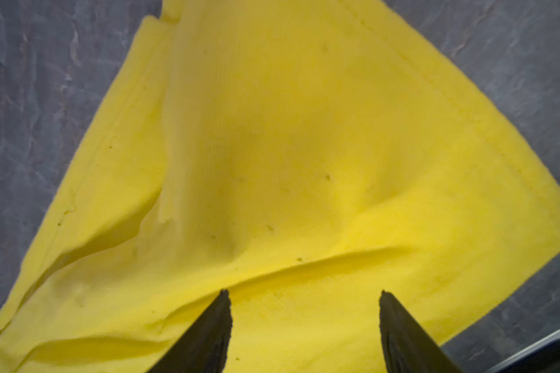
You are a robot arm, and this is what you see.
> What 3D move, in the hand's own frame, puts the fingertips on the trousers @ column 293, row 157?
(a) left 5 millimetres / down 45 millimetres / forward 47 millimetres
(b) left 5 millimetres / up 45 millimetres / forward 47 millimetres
b
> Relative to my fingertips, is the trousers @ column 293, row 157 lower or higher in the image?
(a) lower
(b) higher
b
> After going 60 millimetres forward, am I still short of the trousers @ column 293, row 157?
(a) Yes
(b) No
b
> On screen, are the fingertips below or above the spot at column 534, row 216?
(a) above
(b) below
b
